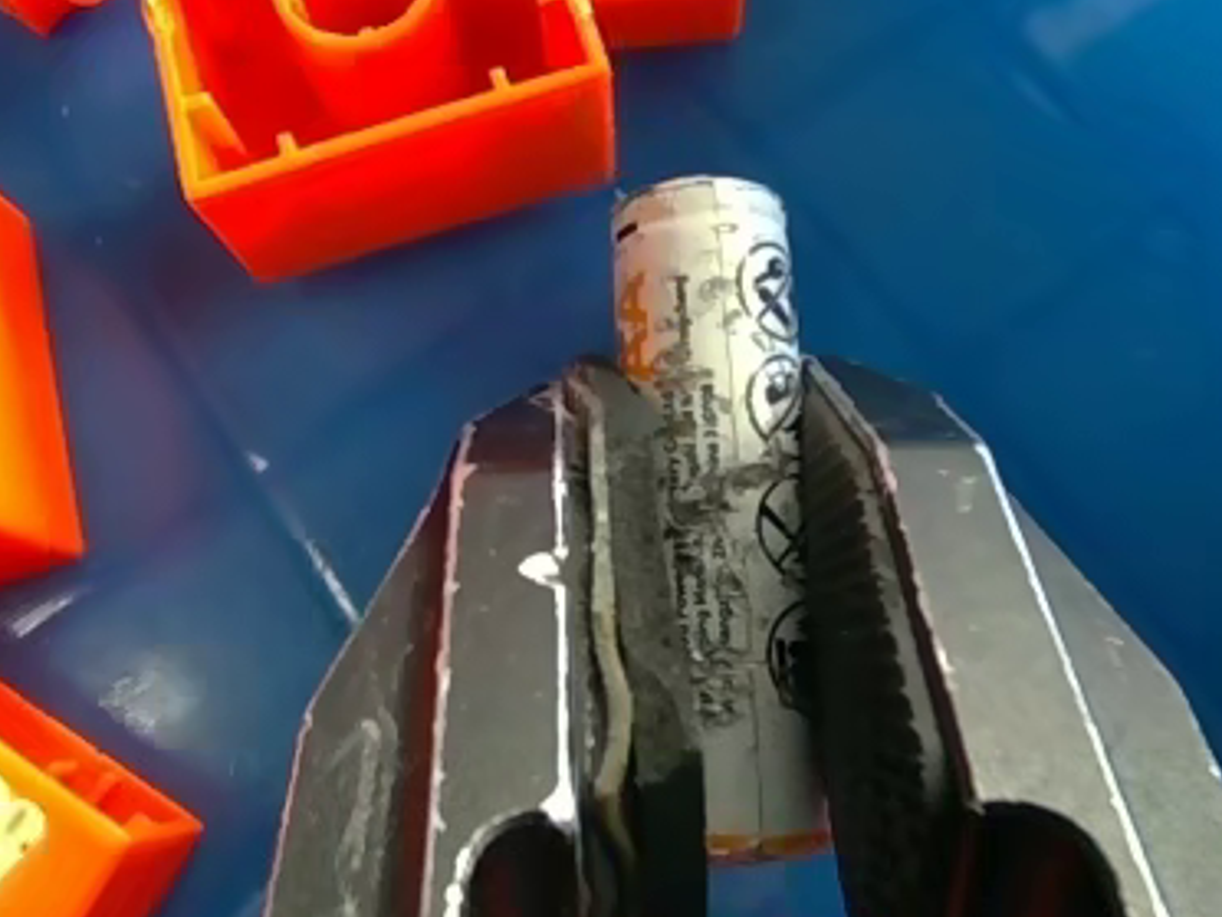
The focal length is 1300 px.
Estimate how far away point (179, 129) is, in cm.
9.5
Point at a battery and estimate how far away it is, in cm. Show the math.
Location: (701, 267)
Edges: (697, 178), (743, 860)
Size in pixels = √((743 − 697)² + (860 − 178)²) = 684 px
True size ≈ 4.6 cm
Depth = focal length × true size ÷ size in pixels = 1300 × 4.6 ÷ 684 = 8.7 cm
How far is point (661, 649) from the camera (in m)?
0.070
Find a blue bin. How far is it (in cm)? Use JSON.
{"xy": [1134, 152], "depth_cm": 11.1}
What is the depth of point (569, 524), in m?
0.076
